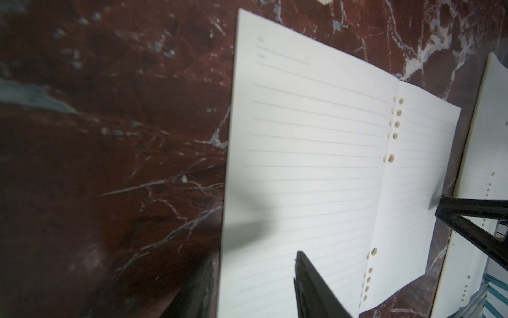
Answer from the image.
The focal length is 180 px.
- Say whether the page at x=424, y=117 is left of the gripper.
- No.
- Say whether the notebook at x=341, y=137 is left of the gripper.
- No.
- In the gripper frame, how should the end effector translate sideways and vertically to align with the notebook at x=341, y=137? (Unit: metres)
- 0.065m to the right and 0.041m up.
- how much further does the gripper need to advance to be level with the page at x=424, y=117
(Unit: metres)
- 0.122m.
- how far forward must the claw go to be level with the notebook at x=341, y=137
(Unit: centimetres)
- 6.2cm.
